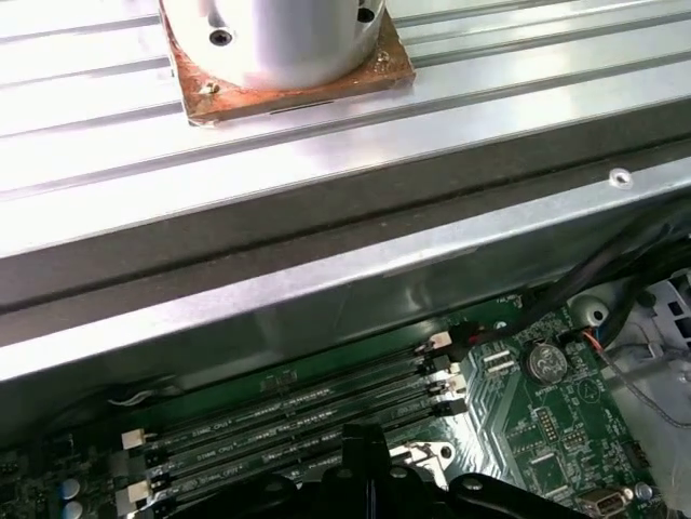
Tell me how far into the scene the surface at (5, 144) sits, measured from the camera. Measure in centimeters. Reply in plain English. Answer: In camera coordinates, the surface at (5, 144) has a depth of 25.7 centimeters.
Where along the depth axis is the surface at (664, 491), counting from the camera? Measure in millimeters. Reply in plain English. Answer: The distance between the lens and the surface at (664, 491) is 219 millimeters.
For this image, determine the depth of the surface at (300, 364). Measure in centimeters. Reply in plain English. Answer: In this image, the depth of the surface at (300, 364) is roughly 20.9 centimeters.
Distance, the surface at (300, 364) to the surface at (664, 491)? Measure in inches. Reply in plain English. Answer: The distance of the surface at (300, 364) from the surface at (664, 491) is about 7.8 inches.
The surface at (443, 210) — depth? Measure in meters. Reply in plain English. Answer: The range from the camera to the surface at (443, 210) is 0.076 meters.
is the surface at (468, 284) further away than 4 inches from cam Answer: Yes.
